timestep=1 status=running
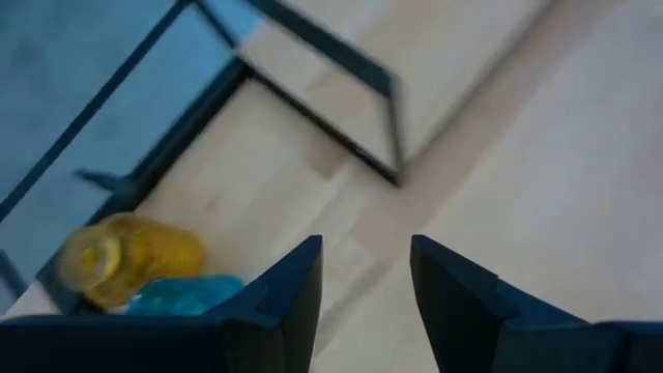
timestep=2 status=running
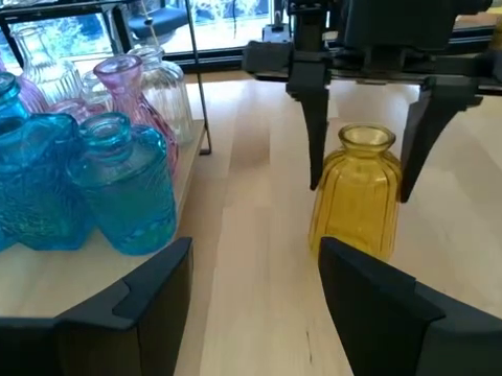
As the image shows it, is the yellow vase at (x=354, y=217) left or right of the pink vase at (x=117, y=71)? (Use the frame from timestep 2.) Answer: right
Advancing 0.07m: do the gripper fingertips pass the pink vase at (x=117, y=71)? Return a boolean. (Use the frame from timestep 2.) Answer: false
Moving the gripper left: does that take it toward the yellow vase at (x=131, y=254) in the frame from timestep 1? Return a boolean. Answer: true
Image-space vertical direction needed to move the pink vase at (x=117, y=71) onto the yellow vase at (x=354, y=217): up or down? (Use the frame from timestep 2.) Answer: down
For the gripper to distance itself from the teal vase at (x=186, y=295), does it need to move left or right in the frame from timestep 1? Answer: right
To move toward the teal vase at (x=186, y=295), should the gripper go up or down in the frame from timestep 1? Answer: down
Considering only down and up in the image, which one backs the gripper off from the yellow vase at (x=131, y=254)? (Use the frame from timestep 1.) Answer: up
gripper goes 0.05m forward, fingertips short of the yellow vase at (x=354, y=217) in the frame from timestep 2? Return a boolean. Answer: true
